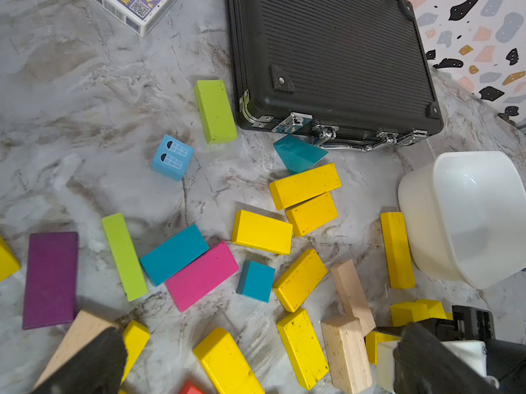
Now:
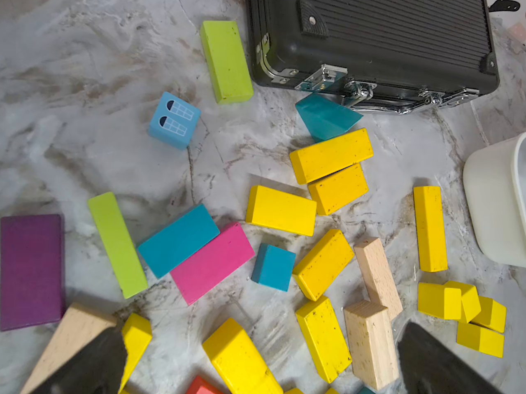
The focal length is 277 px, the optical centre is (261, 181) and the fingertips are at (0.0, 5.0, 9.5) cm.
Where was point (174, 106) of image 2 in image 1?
[172, 146]
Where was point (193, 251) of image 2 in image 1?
[186, 263]
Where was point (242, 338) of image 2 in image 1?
[228, 341]
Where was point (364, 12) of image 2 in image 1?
[324, 72]
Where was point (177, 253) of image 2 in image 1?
[172, 265]
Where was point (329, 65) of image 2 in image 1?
[297, 113]
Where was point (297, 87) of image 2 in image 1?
[273, 130]
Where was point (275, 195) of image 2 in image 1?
[256, 218]
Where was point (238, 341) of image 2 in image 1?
[224, 343]
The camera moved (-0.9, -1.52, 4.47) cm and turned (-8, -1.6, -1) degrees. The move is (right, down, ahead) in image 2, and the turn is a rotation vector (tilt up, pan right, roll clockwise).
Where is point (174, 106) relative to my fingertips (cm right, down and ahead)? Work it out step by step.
Match in image 1: (172, 146)
Lens distortion: small
Corrected for the turn = (172, 146) rotated by (8, 1.6, 1) degrees = (179, 105)
Parallax in x = 179 - 174 = 5 px, too small to triangulate
Estimated depth ≈ 19.9 cm
Right of the camera ≈ -6.3 cm
Down from the camera ≈ -5.0 cm
From the fingertips = (right, down, depth) - fingertips = (-6.3, -5.0, 19.9) - (0.0, 5.0, 9.5) = (-6.3, -10.0, 10.4) cm
Between the fingers? no
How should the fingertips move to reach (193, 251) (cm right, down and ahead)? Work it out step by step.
Match in image 1: (186, 263)
Lens distortion: small, but non-square pixels can throw off triangulation
Estimated depth ≈ 19.0 cm
Right of the camera ≈ -4.7 cm
Down from the camera ≈ 4.5 cm
From the fingertips = (right, down, depth) - fingertips = (-4.7, 4.5, 19.0) - (0.0, 5.0, 9.5) = (-4.7, -0.5, 9.5) cm
Between the fingers? no
